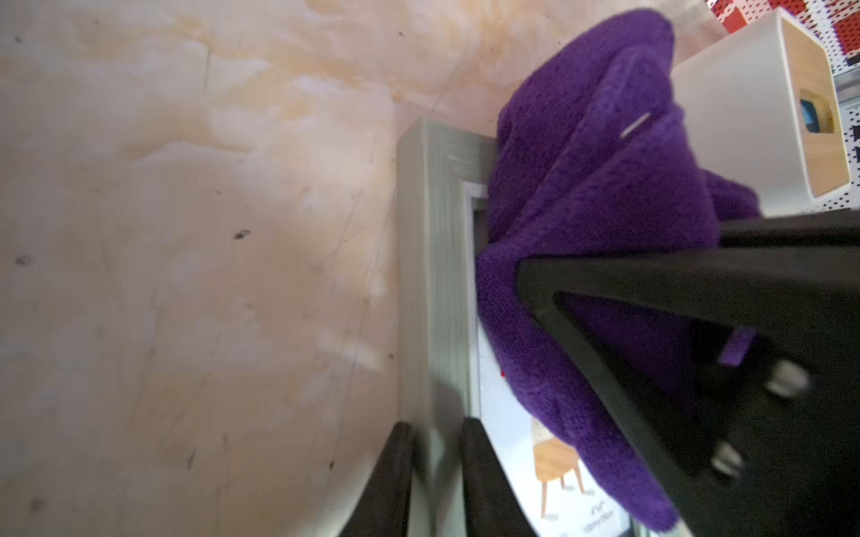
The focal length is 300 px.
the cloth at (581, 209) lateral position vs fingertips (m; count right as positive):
+0.04
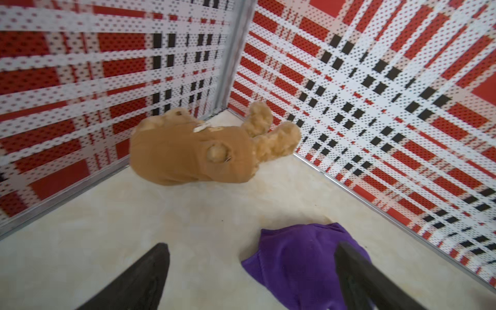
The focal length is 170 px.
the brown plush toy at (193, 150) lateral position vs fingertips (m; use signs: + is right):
-0.08
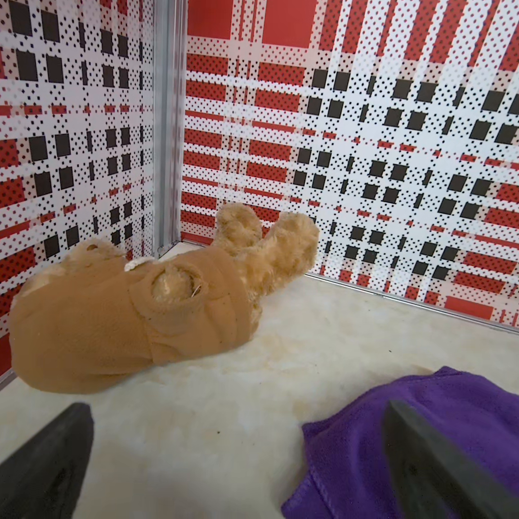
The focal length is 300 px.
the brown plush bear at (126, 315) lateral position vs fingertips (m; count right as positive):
-0.08
